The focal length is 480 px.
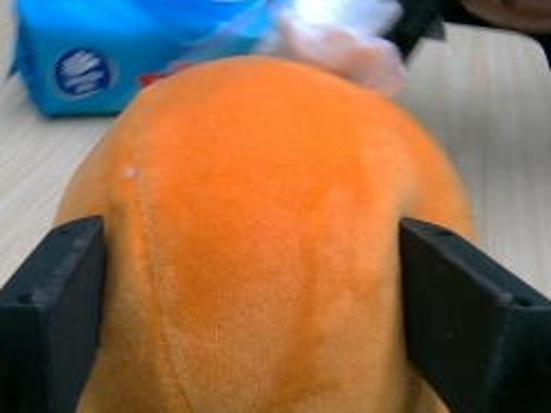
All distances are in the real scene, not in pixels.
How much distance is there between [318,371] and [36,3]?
0.250 meters

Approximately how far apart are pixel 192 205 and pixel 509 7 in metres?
0.194

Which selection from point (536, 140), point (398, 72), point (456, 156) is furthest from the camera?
point (536, 140)

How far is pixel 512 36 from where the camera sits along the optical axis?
0.428 m

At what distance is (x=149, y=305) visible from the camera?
0.079 meters

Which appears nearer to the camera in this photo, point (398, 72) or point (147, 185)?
point (147, 185)

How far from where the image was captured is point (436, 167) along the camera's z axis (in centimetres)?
11.3

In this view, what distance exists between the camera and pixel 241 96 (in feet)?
0.322

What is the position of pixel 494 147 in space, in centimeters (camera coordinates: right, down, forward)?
(12.5, -3.4, 30.1)

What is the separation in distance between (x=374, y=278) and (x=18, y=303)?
58mm

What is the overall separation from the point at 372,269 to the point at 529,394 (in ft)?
0.093

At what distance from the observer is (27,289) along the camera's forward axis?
6.3 centimetres

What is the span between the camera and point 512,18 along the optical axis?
228mm

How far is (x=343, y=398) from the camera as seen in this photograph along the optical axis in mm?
80

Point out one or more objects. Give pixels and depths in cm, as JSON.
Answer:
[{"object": "wipe", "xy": [338, 27], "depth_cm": 14.3}, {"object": "plush toy", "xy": [267, 274], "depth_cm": 8.2}]

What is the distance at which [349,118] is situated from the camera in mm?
102

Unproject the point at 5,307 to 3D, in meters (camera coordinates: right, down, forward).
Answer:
(-0.036, 0.013, 0.059)

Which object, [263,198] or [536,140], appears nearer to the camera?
[263,198]
